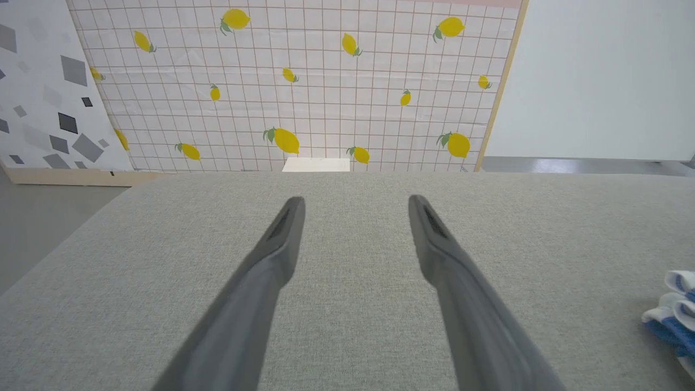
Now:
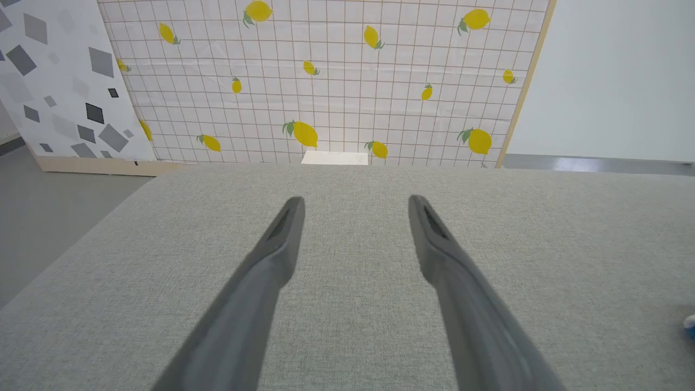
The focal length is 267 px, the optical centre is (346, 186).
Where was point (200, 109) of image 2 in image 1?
[178, 117]
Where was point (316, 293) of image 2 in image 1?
[287, 303]
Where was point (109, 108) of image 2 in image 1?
[83, 117]
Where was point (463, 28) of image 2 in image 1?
[439, 36]
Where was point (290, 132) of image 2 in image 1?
[270, 139]
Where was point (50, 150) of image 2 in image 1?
[21, 161]
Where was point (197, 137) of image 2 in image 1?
[176, 145]
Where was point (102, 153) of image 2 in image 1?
[76, 164]
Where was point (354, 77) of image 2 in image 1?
[334, 84]
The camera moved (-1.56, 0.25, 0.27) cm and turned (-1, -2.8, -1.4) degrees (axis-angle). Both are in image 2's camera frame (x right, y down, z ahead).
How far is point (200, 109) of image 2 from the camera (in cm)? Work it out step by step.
In image 1: (178, 117)
Lens distortion: small
Corrected for the turn = (178, 117) rotated by (1, 2.8, 1.4) degrees = (197, 110)
Disparity in x = 197 − 200 = -3 px, too small to triangulate
Depth ≈ 87.5 cm
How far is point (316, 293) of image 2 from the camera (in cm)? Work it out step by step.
In image 1: (287, 303)
Lens distortion: small
Corrected for the turn = (287, 303) rotated by (1, 2.8, 1.4) degrees = (298, 295)
Disparity in x = 298 − 316 = -18 px
Pixels from centre = 298 − 346 = -48 px
Depth = (focal length × move right − pixels from centre × move ahead) ÷ disparity = (267 × (-1.56) − (-48) × 0.27) ÷ (-18) = (-416.52 − (-12.96)) ÷ (-18) = -403.56 ÷ (-18) = 22.4 cm
